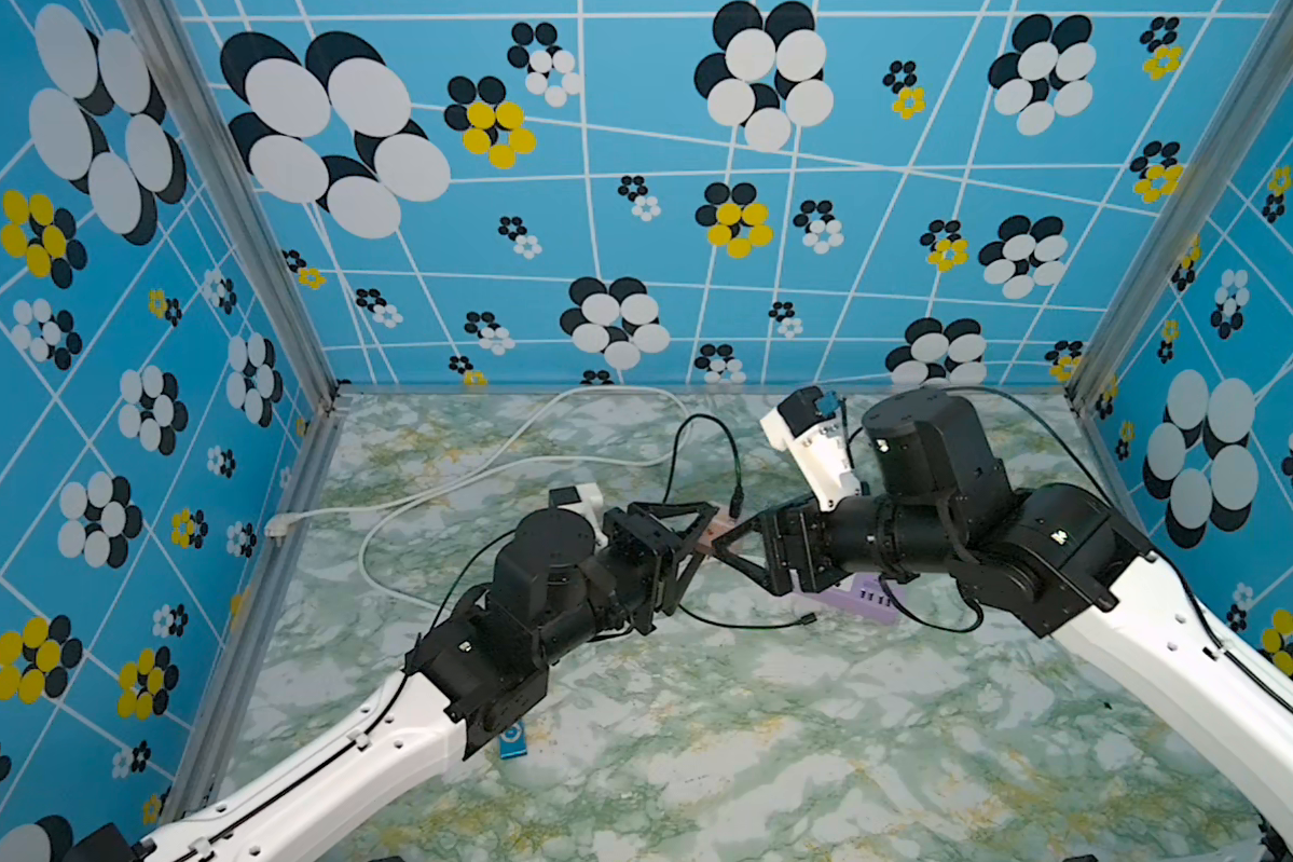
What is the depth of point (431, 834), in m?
0.83
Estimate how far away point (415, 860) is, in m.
0.81
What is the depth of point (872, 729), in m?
0.90
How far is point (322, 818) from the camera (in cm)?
46.0
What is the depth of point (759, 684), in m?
0.93
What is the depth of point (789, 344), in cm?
121.4
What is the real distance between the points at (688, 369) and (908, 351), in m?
0.34
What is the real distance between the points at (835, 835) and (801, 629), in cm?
23.3
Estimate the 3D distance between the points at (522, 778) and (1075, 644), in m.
0.61
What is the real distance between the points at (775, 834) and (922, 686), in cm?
24.5
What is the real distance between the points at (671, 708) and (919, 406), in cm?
53.2
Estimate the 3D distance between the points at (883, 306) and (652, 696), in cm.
64.8
